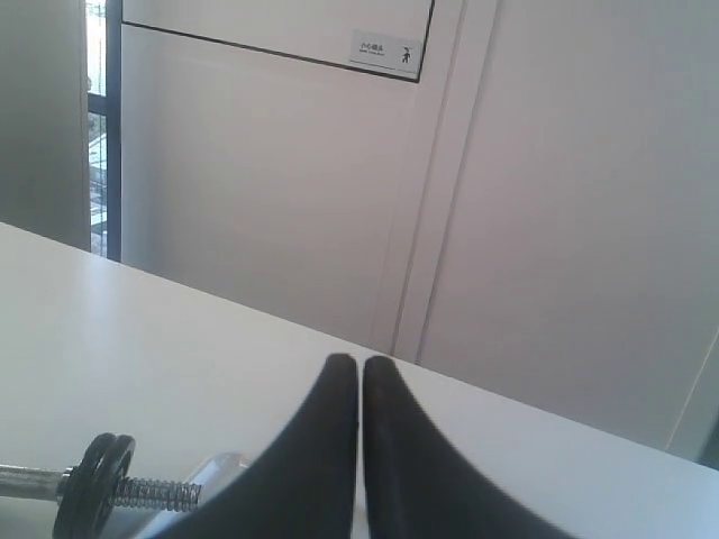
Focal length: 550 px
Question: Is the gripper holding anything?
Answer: No, the gripper doesn't appear to be holding anything.

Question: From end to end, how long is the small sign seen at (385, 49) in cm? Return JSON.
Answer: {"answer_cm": 15.9}

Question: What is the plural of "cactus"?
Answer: Cacti or cactuses

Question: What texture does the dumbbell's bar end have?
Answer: It has a ridged, screw-like thread.

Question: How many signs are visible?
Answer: There is one sign visible.

